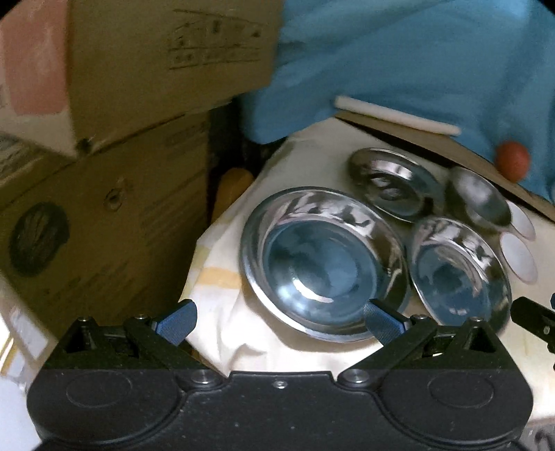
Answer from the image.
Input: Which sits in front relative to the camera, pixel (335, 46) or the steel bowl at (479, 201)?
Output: Pretty sure it's pixel (335, 46).
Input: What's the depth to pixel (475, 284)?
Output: 0.244m, roughly.
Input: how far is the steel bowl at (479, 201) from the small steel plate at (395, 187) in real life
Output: It comes to 0.149m.
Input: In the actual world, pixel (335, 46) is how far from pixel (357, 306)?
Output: Straight line: 0.246m.
